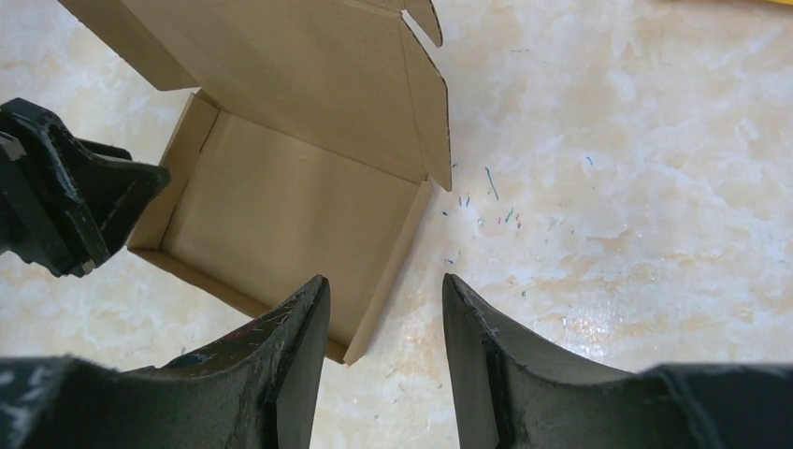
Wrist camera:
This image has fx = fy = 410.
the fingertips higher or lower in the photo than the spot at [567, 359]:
higher
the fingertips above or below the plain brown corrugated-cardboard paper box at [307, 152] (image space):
below
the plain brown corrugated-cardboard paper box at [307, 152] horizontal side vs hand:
left
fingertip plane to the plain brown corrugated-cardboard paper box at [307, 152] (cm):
17.0
